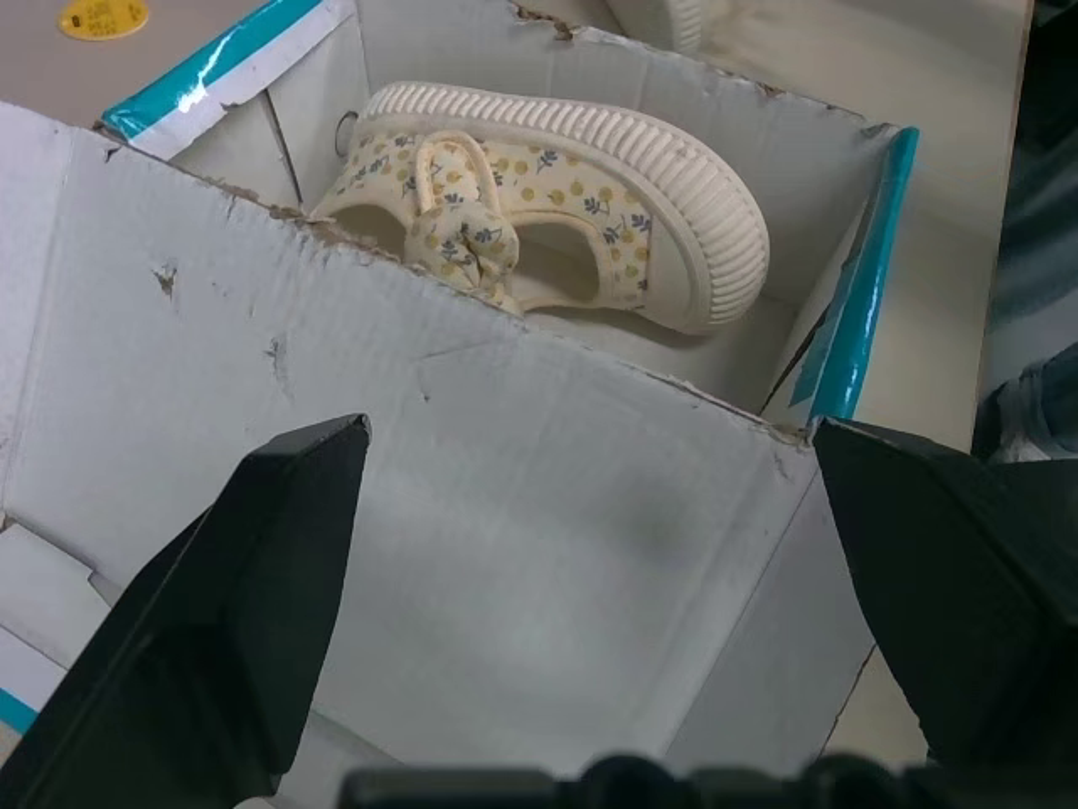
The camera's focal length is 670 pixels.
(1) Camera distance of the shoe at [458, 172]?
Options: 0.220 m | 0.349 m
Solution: 0.220 m
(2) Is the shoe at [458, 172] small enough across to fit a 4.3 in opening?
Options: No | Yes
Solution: Yes
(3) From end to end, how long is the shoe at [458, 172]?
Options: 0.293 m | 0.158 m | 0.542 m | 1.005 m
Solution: 0.158 m
